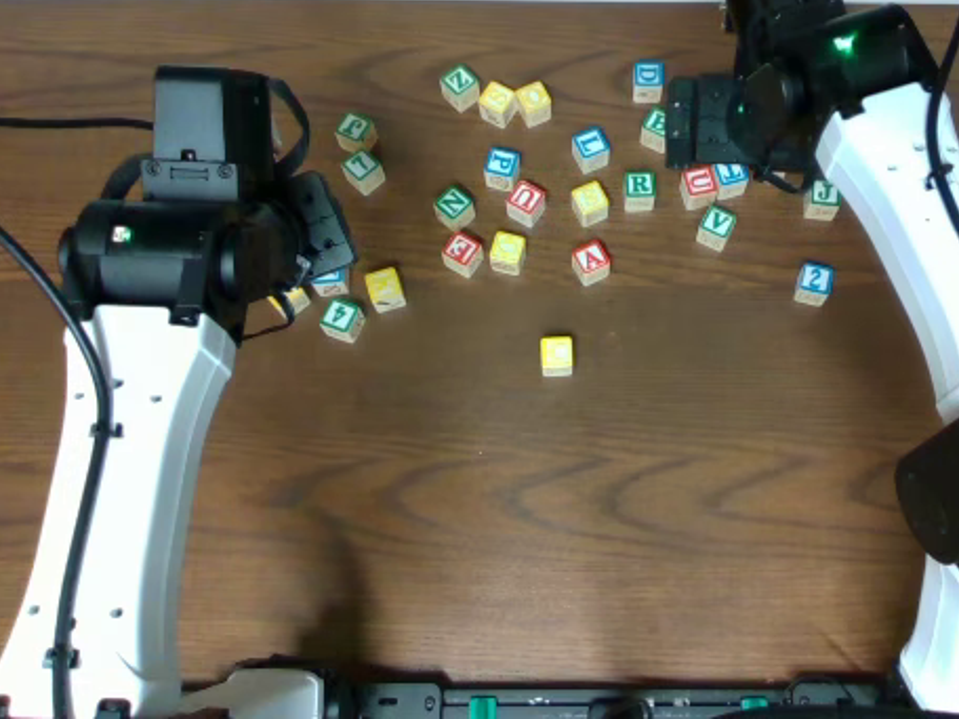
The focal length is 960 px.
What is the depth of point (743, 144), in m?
0.691
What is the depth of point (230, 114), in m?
0.509
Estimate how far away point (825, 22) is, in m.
0.588
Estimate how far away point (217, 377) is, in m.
0.467
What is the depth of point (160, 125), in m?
0.498
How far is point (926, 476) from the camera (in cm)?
51.7
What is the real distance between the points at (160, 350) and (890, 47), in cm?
40.9
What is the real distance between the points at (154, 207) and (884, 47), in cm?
39.2
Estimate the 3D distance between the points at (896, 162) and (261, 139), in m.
0.345
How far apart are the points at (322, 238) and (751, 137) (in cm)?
30.1
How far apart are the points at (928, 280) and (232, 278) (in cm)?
34.9
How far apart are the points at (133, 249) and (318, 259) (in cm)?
18.9
